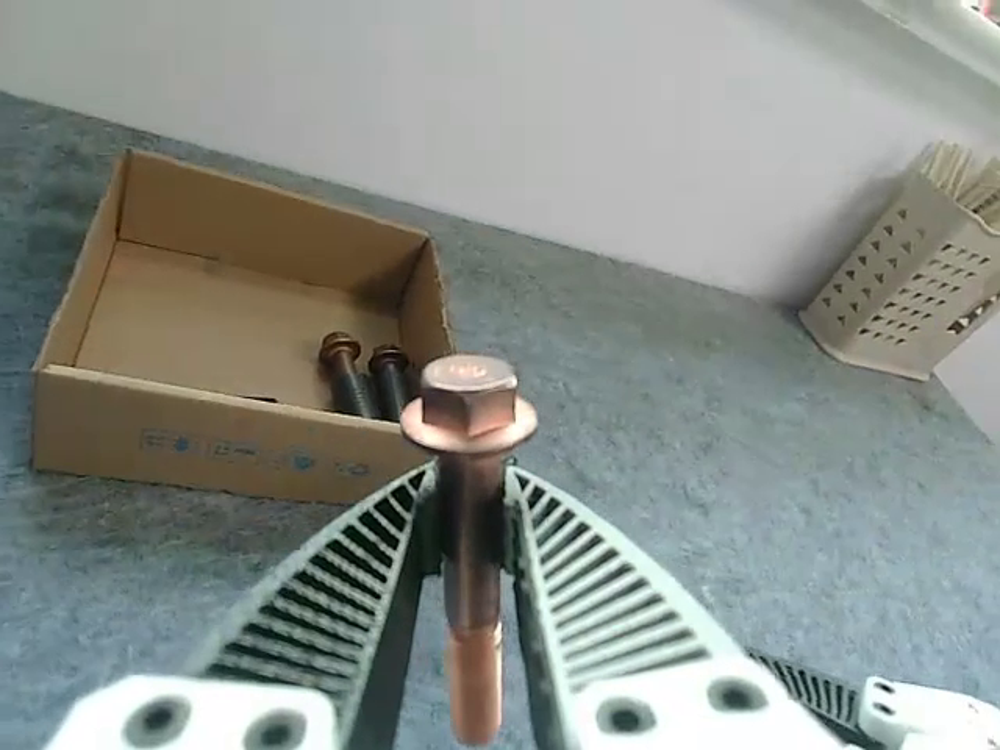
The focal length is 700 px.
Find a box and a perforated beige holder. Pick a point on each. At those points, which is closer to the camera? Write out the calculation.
Box: pixel (210, 285), depth ≈ 35.3 cm
Perforated beige holder: pixel (917, 285), depth ≈ 57.7 cm
Compare the depths: 35.3 < 57.7
Closer to the camera: box
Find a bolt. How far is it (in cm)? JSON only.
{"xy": [338, 350], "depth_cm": 34.9}
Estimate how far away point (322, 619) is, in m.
0.090
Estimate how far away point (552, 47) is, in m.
0.447
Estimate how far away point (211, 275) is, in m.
0.359
